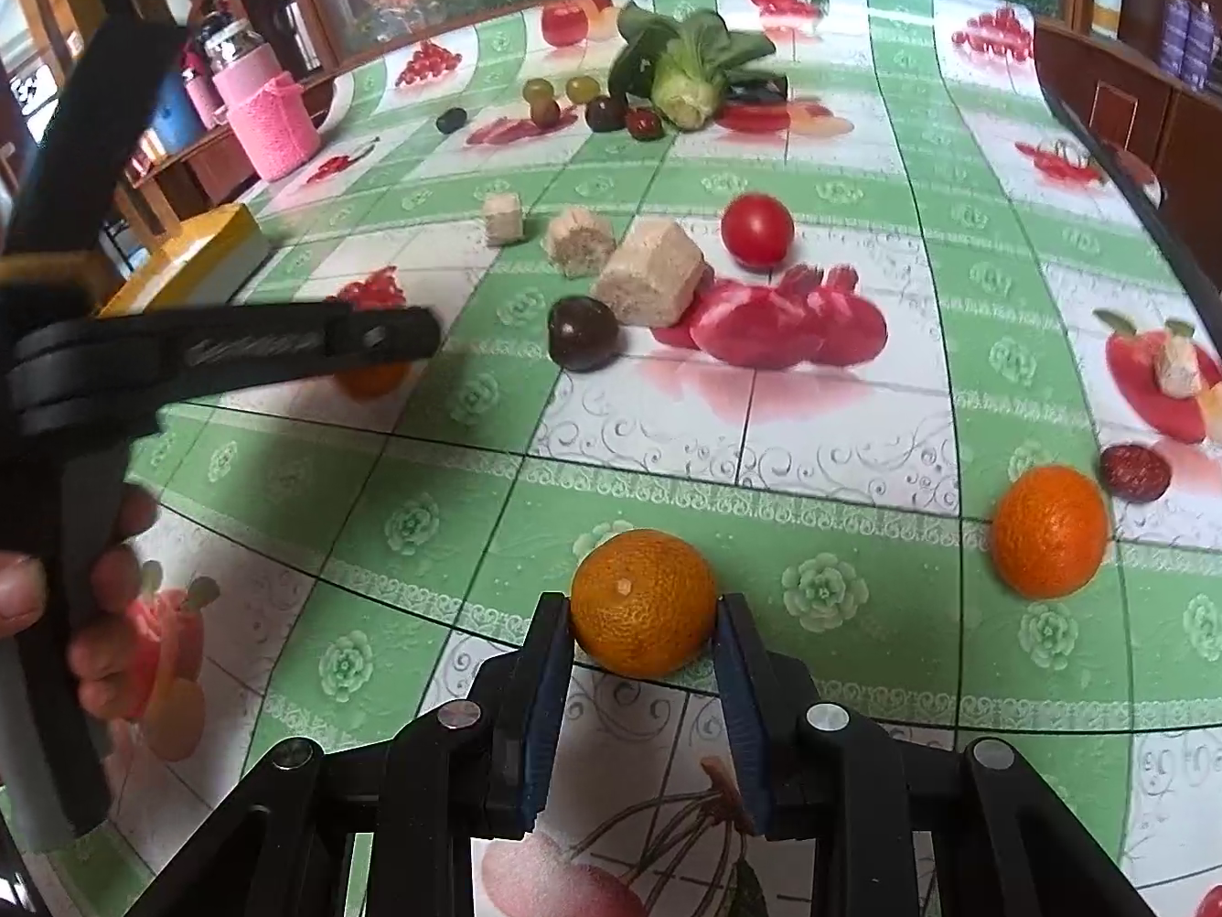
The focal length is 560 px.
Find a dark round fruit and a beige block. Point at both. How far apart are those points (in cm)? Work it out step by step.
Dark round fruit: pixel (582, 325), depth ~ 18.1 cm
Beige block: pixel (648, 284), depth ~ 18.1 cm
Difference across the image ~ 2.6 cm
Depth difference = 18.1 - 18.1 = 0.0 cm
Total distance = sqrt(difference across the image**2 + depth difference**2) = sqrt(2.6**2 + 0.0**2) = 2.6 cm
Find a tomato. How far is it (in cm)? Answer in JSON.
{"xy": [755, 221], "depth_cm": 19.3}
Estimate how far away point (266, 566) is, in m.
0.168
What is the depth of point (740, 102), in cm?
32.0
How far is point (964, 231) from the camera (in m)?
0.212
